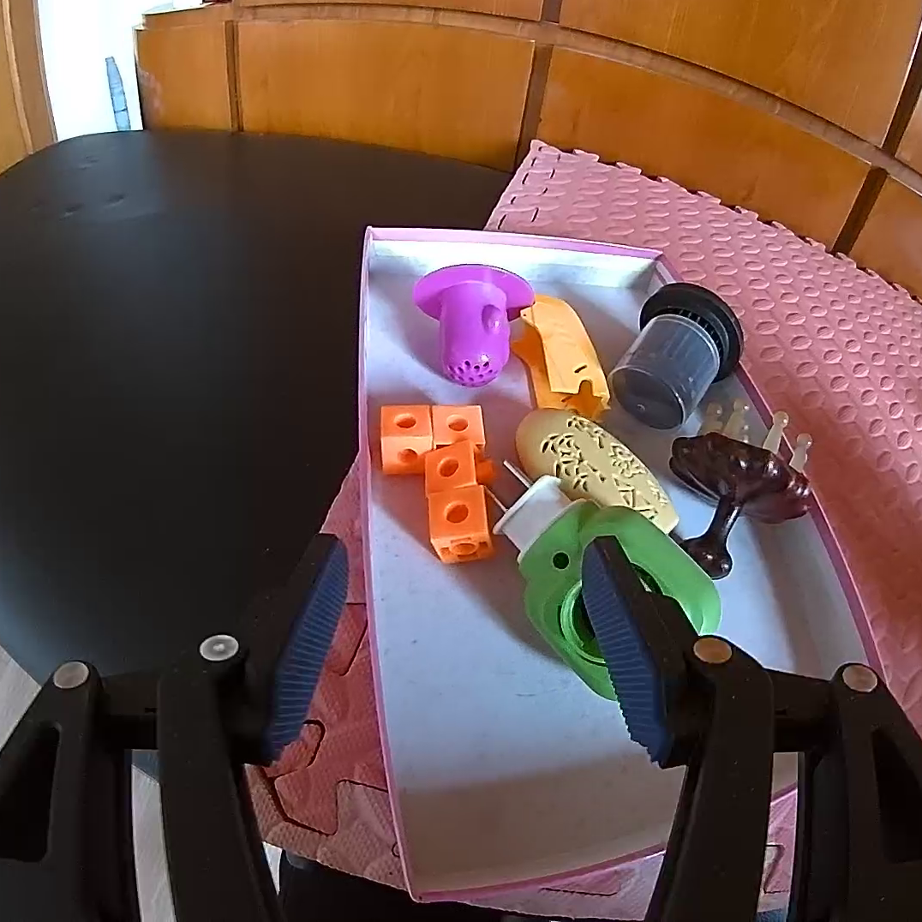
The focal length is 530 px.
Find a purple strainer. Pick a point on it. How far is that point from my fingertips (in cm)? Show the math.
Where the fingertips would meet: at (462, 544), depth ≈ 13.1 cm
Purple strainer: at (472, 326), depth ≈ 23.1 cm
Ahead = object depth - fingertip depth = 23.1 - 13.1 = 10.0 cm
Right of the fingertips ≈ 0.4 cm
Down from the fingertips ≈ -7.0 cm
Total distance = sqrt(ahead^2 + right^2 + down^2) = sqrt(10.0^2 + 0.4^2 + (-7.0)^2) = 12.2 cm
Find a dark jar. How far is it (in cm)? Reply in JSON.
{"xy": [676, 356], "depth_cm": 22.0}
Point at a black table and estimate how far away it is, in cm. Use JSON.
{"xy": [82, 323], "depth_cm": 30.1}
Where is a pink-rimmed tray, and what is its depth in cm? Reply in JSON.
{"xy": [481, 722], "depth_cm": 14.9}
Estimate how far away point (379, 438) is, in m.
0.217
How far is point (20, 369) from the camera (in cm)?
26.7
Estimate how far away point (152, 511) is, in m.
0.213
